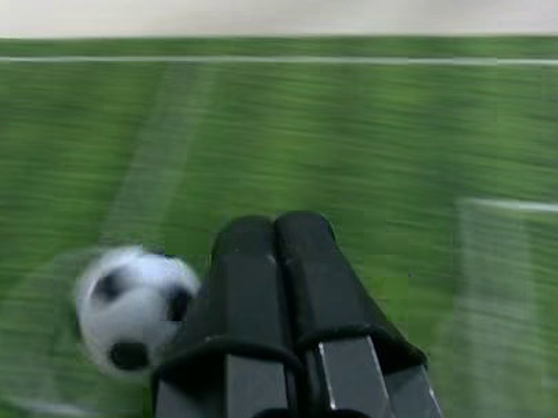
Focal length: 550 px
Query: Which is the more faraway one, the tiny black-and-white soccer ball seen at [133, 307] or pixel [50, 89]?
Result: pixel [50, 89]
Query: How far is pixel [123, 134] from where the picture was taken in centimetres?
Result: 14.0
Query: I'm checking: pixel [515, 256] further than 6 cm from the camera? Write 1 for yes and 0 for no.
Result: 1
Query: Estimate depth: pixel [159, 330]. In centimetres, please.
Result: 9.3
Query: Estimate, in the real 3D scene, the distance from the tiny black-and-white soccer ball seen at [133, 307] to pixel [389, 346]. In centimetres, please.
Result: 4.9
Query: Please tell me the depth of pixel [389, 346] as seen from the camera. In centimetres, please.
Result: 6.9
